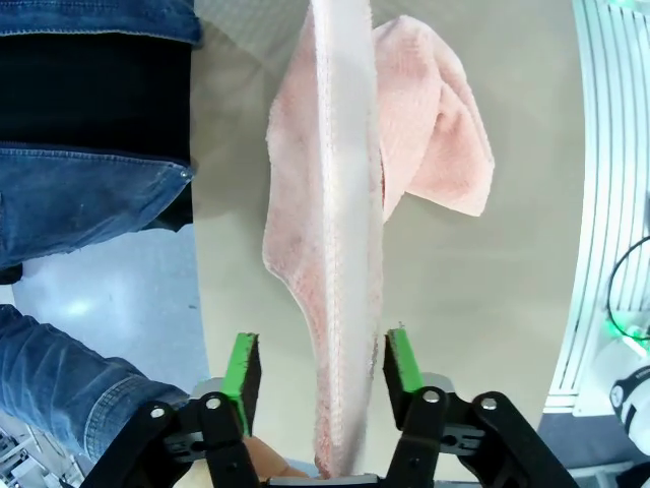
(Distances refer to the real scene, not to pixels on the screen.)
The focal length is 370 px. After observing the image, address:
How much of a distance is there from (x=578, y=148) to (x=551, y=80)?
99 millimetres

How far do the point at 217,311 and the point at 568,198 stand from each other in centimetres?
58.0

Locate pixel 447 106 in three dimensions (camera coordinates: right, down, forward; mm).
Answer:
(148, -172, 403)

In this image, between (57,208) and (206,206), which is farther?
(206,206)

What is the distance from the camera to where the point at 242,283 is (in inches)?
23.21

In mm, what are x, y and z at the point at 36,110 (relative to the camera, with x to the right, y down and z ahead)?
(-300, -145, 279)

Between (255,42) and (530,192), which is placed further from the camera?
(255,42)

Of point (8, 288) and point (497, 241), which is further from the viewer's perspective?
point (8, 288)

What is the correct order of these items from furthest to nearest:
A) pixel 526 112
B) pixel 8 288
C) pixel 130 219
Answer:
pixel 8 288 > pixel 130 219 > pixel 526 112

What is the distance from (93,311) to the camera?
1.995 metres

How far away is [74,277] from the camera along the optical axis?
199.1cm

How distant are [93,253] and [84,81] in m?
1.902

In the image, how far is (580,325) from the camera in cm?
57.7

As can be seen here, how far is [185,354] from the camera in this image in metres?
1.819

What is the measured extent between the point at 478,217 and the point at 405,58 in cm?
22.8

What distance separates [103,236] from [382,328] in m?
0.433

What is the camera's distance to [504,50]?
0.406 m

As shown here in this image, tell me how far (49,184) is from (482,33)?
567mm

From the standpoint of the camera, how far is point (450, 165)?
1.442 feet

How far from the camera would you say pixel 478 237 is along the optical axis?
47.2 centimetres

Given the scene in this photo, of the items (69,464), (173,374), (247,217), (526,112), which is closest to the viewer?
(526,112)

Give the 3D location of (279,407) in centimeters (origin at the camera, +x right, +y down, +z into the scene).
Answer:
(-8.0, 28.5, 62.6)

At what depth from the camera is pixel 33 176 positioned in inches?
11.52
